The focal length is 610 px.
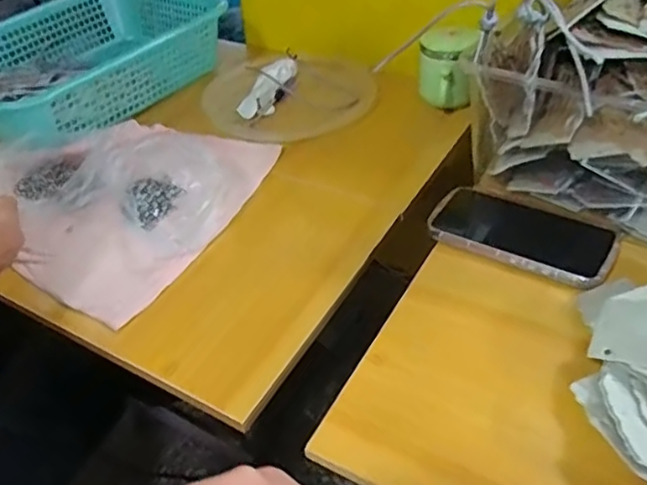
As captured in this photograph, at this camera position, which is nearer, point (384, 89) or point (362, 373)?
point (362, 373)

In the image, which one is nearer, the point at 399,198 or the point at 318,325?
the point at 318,325

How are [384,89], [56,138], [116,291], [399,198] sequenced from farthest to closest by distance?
[384,89], [56,138], [399,198], [116,291]

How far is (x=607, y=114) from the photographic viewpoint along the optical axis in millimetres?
520

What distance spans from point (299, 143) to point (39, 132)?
0.323 meters

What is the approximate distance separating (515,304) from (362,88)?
470 mm

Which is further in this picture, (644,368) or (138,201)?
(138,201)

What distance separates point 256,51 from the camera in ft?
3.447

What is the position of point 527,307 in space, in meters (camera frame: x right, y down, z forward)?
(0.167, 0.053, 0.507)

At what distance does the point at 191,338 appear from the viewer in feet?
1.796

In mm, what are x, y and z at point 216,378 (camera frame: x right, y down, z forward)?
(-91, 115, 516)

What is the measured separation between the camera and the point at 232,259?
2.078ft

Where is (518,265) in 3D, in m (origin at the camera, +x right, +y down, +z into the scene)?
(0.169, 0.020, 0.539)

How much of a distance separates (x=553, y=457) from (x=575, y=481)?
0.019 meters

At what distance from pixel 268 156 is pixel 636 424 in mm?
512

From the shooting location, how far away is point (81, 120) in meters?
0.776

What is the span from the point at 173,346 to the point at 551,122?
0.398 metres

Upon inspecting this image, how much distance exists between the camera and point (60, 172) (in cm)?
75.0

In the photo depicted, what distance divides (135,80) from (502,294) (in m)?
0.567

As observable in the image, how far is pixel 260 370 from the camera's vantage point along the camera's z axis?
0.528 metres

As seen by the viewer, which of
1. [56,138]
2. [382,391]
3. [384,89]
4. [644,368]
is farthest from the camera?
[384,89]

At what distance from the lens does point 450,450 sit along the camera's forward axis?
16.81 inches

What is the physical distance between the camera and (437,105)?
800mm
